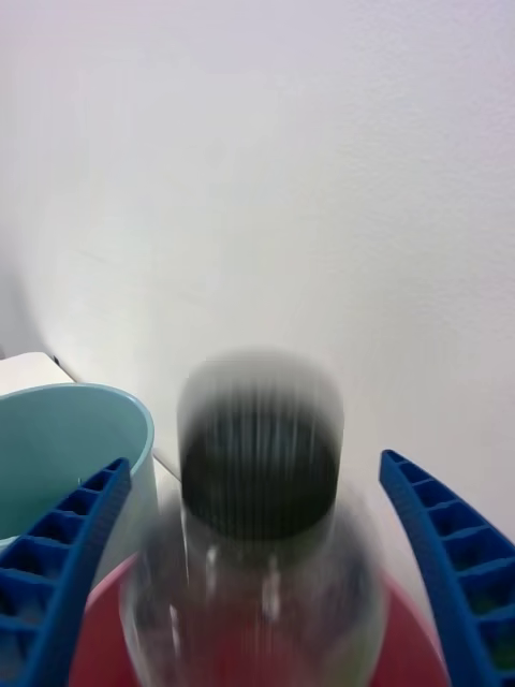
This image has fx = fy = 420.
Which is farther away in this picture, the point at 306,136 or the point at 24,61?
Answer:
The point at 24,61.
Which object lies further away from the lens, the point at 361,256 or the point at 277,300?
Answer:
The point at 277,300.
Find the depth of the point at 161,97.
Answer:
0.361 meters.
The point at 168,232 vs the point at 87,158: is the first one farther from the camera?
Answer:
No.
